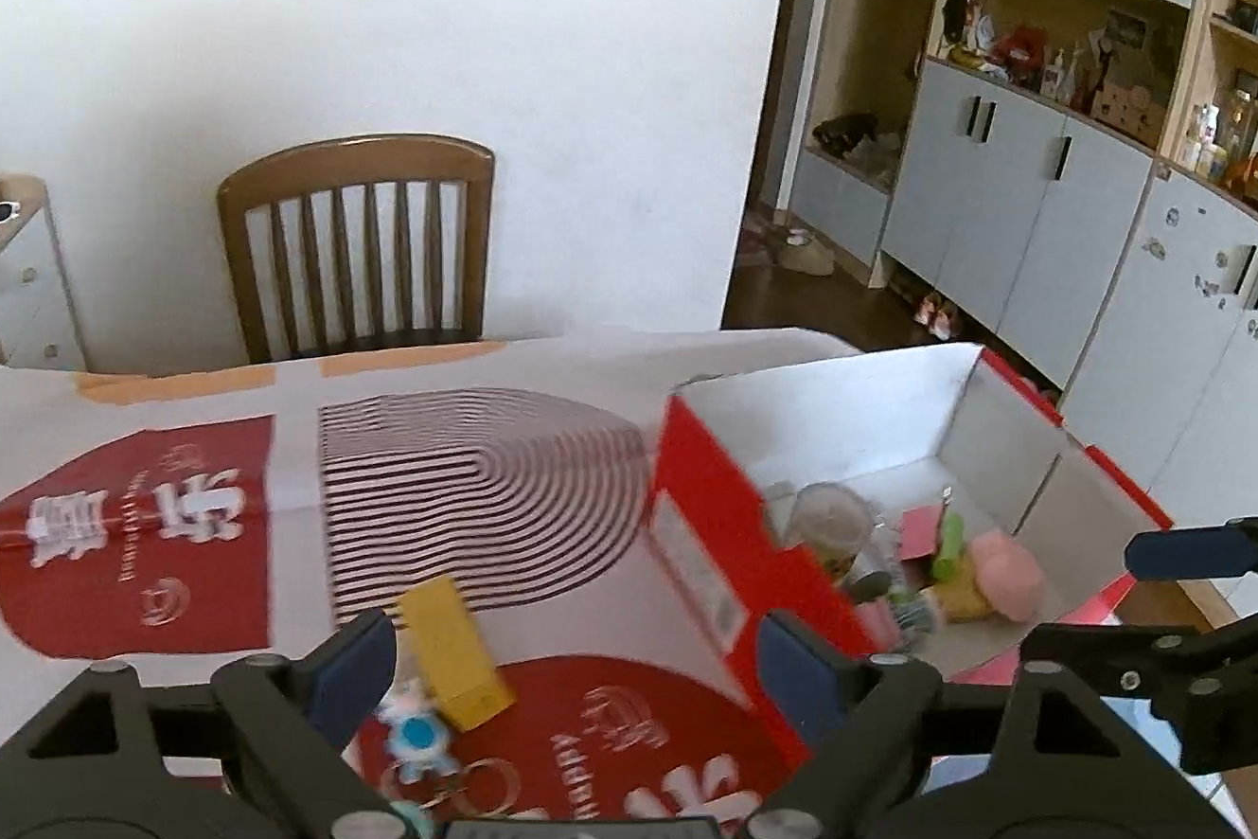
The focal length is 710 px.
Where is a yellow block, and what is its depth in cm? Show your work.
Location: (467, 689)
Endpoints: (420, 670), (480, 638)
Size in the image = √((480 − 420)² + (670 − 638)²) = 68 px
True size ≈ 3.3 cm
Distance = focal length × true size / size in the image = 710 × 3.3 / 68 = 34.5 cm
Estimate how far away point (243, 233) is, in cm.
98.1
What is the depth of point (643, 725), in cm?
34.0
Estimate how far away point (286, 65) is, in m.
0.919
